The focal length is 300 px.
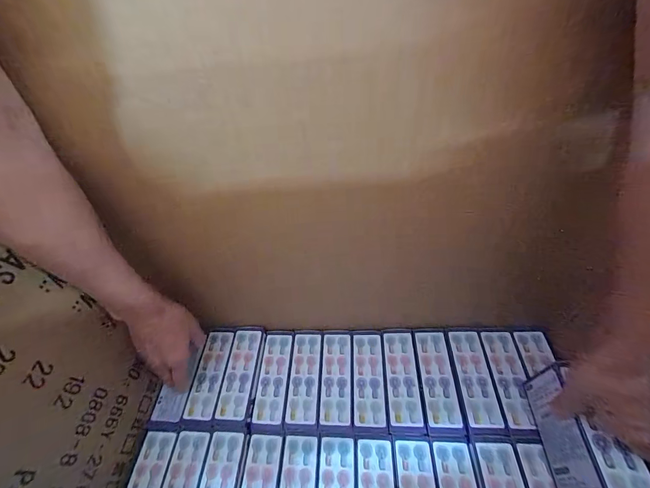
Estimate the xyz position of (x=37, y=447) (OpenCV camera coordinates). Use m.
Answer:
(-0.260, 0.184, 0.269)

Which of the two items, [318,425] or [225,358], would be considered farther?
[225,358]

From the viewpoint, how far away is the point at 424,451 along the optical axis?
0.364 metres

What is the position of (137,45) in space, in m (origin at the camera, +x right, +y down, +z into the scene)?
(-0.112, -0.118, 0.177)

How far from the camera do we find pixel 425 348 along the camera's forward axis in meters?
0.433

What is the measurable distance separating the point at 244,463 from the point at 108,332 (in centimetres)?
22.8

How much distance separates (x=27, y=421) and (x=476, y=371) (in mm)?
494

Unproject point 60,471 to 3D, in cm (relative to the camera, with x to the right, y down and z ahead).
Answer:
(-25.7, 22.1, 28.9)

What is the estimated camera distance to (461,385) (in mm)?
398

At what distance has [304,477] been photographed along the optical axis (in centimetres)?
35.6

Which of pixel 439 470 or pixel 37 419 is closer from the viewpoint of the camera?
pixel 37 419

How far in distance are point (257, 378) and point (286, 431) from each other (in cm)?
8.2

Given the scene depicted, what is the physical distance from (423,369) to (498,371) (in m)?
0.100

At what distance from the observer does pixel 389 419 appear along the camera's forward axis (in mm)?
385

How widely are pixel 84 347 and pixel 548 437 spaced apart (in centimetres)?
52.1

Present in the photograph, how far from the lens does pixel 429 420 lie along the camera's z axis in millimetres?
377

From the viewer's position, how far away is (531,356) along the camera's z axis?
1.379 feet

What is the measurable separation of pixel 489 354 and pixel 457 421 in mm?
105

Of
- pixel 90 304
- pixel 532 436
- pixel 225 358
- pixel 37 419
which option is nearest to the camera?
pixel 37 419

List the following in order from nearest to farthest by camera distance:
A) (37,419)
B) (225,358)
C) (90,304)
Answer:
(37,419)
(90,304)
(225,358)

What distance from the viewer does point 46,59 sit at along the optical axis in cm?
18.1

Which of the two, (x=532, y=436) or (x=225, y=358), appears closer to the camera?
(x=532, y=436)

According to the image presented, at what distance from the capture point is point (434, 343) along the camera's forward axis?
0.434 meters
